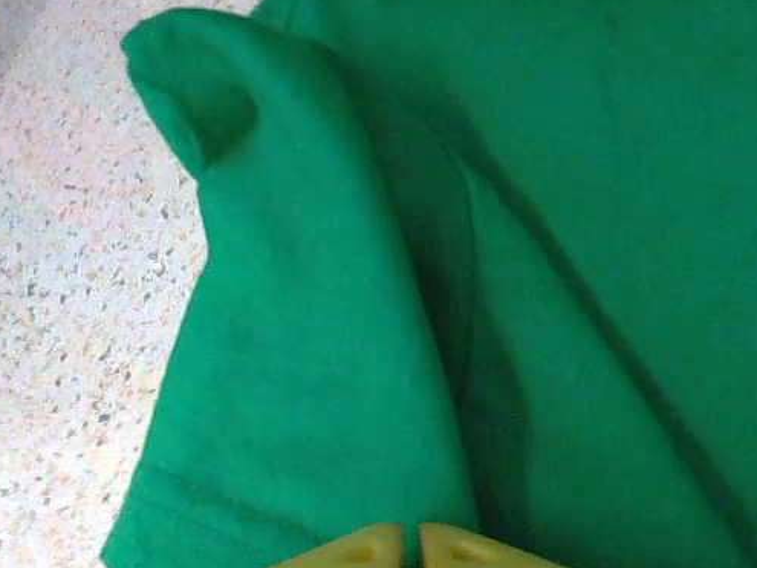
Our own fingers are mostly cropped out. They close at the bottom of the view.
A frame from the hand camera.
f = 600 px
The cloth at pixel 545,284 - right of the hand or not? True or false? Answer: true
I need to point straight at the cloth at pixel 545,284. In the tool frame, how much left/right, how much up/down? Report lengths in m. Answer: Go 0.028 meters to the right and 0.025 meters up.
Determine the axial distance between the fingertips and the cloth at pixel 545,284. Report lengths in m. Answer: 0.050 meters more.
